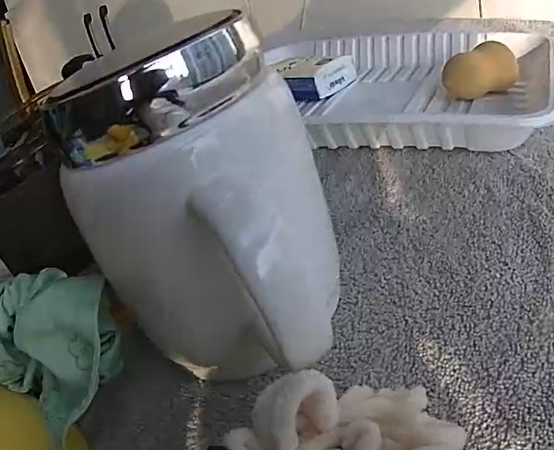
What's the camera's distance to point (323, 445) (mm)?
The camera is 108 mm from point (323, 445).
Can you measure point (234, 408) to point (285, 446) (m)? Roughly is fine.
They're about 0.06 m apart.
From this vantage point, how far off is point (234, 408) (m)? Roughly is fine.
0.17 m or so.
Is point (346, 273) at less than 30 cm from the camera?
Yes.
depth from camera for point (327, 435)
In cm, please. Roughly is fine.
Point (327, 435) sits about 11 cm away.
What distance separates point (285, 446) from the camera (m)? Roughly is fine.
About 0.11 m.
